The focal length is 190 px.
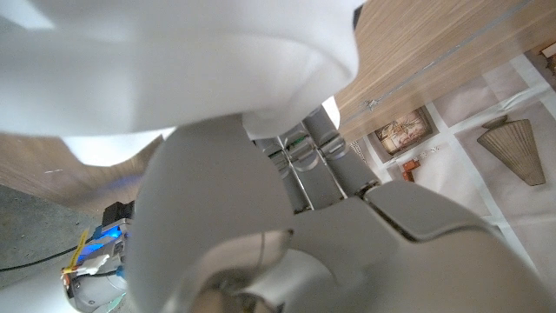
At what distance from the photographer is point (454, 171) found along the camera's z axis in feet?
1.589

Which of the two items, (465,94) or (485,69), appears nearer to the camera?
(485,69)

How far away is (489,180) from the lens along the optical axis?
17.15 inches

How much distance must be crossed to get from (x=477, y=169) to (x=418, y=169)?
4.64 inches

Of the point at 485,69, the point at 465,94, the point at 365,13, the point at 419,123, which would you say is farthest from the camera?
the point at 419,123

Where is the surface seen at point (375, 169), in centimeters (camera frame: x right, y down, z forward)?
(34.7, 2.3, 65.7)

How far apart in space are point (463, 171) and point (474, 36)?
1.167 ft

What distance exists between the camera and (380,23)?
0.537 feet

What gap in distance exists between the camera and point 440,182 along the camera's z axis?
513 millimetres

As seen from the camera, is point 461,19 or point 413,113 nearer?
point 461,19

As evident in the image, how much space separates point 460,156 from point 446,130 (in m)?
0.065

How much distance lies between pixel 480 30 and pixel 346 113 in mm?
182

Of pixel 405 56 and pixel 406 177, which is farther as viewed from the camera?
pixel 406 177

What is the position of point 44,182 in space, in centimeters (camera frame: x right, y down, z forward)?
(-25.1, 2.1, 21.2)

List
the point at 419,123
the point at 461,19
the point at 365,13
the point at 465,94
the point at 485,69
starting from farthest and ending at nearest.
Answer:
the point at 419,123 → the point at 465,94 → the point at 485,69 → the point at 461,19 → the point at 365,13

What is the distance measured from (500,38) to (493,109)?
0.215 metres

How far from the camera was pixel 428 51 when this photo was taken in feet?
0.784

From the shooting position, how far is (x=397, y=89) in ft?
1.063

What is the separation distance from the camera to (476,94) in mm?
427

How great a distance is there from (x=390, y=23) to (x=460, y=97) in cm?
43.8

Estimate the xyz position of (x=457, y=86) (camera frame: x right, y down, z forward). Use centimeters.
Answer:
(42.1, -15.8, 44.4)

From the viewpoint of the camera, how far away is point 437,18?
0.599ft

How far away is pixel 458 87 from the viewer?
0.450 m
